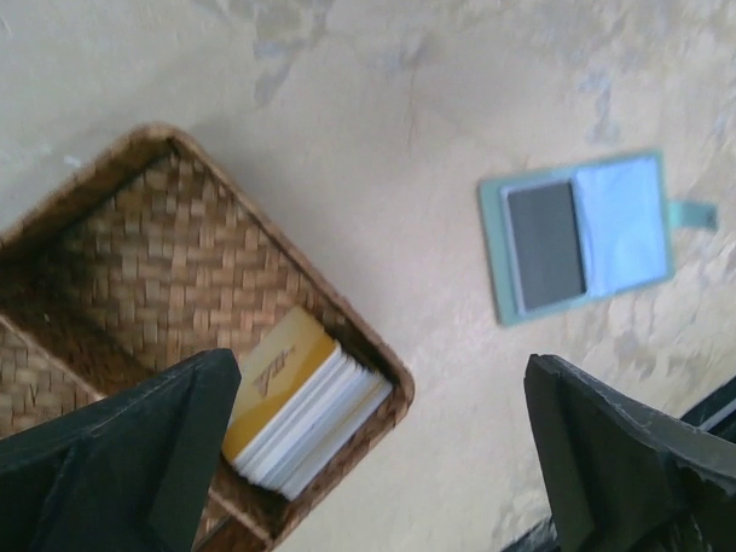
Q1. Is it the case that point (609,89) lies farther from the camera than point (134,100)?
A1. yes

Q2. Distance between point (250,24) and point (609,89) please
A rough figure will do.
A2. 26cm

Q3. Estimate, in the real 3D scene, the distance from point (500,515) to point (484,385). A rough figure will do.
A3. 10cm

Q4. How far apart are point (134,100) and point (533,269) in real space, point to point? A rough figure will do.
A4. 27cm

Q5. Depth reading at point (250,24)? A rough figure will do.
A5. 32cm

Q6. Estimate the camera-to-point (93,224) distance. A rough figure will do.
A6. 31cm

